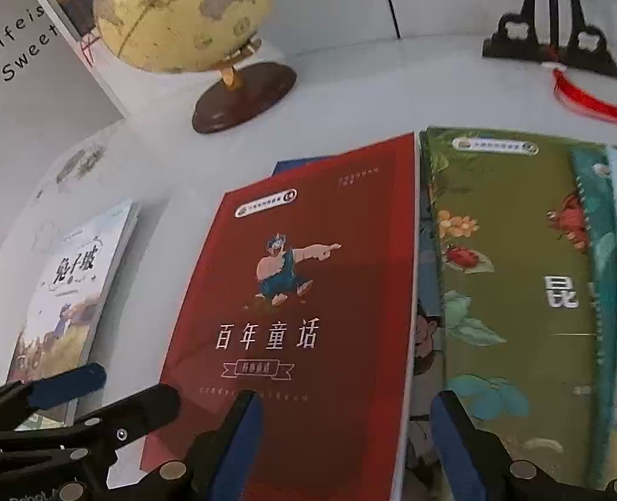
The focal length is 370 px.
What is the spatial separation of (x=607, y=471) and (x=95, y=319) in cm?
35.7

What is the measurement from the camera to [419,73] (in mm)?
335

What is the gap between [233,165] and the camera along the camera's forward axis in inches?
13.34

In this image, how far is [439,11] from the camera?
14.09 inches

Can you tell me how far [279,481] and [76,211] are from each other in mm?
481

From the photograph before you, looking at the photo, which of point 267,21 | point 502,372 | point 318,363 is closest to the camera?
point 502,372

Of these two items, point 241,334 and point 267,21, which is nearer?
point 241,334

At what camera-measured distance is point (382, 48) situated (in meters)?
0.398

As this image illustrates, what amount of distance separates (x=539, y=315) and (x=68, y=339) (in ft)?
1.161

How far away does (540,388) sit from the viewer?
0.118 metres

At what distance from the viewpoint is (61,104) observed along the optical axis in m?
1.052

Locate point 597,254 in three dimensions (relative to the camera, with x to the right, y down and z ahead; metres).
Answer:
(0.141, -0.004, 0.139)

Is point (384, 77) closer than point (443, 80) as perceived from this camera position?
No

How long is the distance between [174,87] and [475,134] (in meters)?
0.508

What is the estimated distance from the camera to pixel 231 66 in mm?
388

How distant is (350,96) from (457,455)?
1.119ft

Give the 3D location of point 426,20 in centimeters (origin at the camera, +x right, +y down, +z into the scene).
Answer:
(13.5, -29.5, 37.5)

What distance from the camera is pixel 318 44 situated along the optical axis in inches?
17.42

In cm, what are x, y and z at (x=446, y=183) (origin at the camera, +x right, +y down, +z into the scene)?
(7.5, -3.9, 19.0)

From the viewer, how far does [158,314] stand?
0.262m

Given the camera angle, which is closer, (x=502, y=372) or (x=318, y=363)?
(x=502, y=372)

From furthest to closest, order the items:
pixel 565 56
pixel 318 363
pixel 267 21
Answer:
pixel 267 21, pixel 565 56, pixel 318 363
